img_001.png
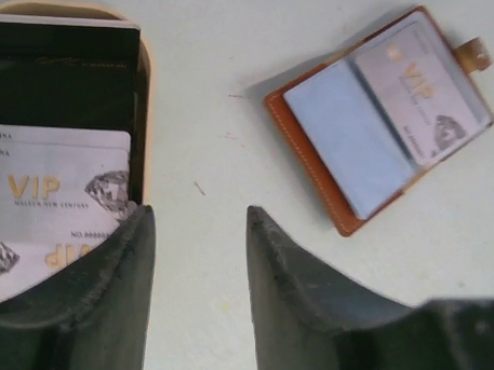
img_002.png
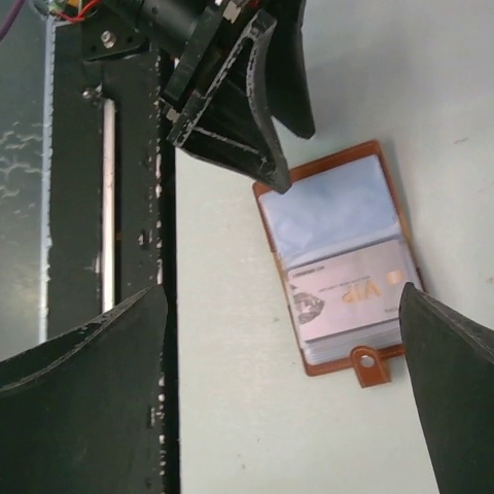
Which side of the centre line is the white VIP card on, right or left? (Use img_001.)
right
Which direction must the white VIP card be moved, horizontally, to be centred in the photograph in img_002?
left
